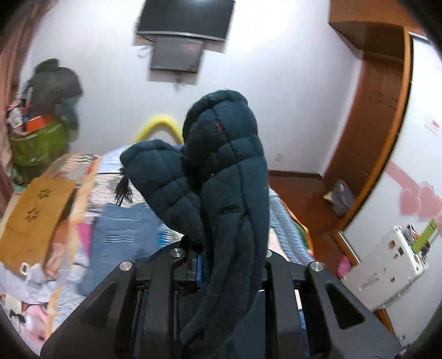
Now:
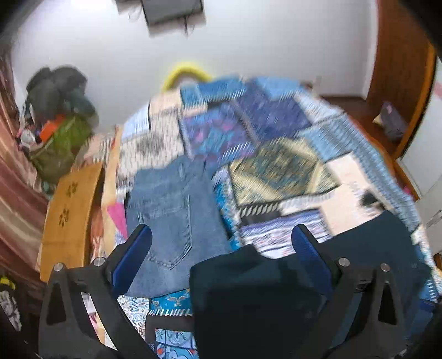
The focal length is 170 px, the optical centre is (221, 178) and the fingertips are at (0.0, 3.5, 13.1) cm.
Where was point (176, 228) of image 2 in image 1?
[129, 253]
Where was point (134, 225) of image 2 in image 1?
[97, 243]
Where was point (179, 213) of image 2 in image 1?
[133, 244]
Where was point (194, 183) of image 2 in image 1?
[146, 227]
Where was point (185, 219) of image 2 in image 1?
[136, 250]
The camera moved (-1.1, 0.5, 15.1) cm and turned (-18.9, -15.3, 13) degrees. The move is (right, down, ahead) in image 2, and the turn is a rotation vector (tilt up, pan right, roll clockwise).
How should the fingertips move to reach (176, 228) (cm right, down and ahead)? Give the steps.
Same point in image 1: (129, 253)
Lens distortion: too large to triangulate
Depth by eye ≈ 29.1 cm
Right of the camera ≈ -8.2 cm
Down from the camera ≈ 9.1 cm
From the fingertips = (right, down, depth) - fingertips = (-8.2, 9.1, 29.1) - (0.0, 3.5, 13.1) = (-8.2, 5.6, 16.0) cm
Is that point where the fingertips would close? no
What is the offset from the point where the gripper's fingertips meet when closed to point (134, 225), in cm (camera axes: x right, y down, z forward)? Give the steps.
Same point in image 1: (97, 243)
Lens distortion: too large to triangulate
Depth by eye ≈ 30.8 cm
Right of the camera ≈ -18.1 cm
Down from the camera ≈ 9.9 cm
From the fingertips = (right, down, depth) - fingertips = (-18.1, 9.9, 30.8) - (0.0, 3.5, 13.1) = (-18.1, 6.4, 17.7) cm
Is that point where the fingertips would close? no
